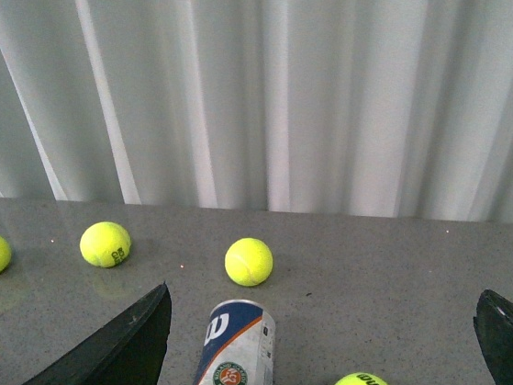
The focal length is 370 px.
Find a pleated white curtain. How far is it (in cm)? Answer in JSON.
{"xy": [361, 101], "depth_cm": 61.7}
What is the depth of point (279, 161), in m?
0.663
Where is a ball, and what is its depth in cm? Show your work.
Location: (249, 261)
Edges: (224, 261), (273, 261)
Size in the image = 273 - 224 = 49 px
True size ≈ 6.8 cm
Distance = focal length · true size / size in the image = 370 · 6.8 / 49 = 51.3 cm
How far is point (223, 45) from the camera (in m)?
0.577
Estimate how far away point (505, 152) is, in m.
0.651
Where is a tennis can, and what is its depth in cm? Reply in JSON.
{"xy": [233, 371], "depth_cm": 32.8}
